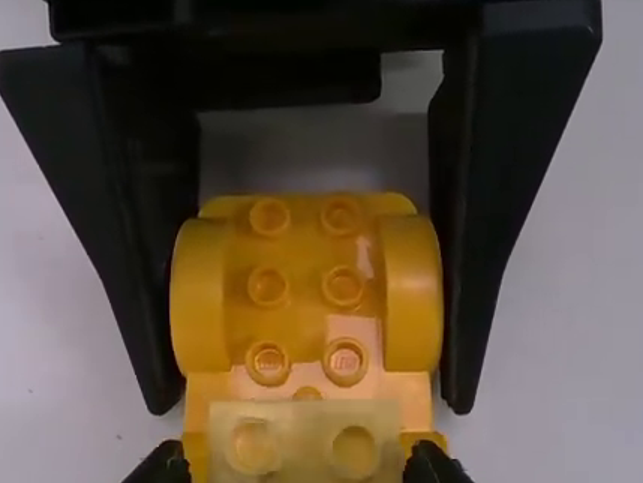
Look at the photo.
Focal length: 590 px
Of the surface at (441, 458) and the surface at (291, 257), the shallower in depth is the surface at (441, 458).
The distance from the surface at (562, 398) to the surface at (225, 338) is 3.2 in.
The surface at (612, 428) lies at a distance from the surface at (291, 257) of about 3.4 in.
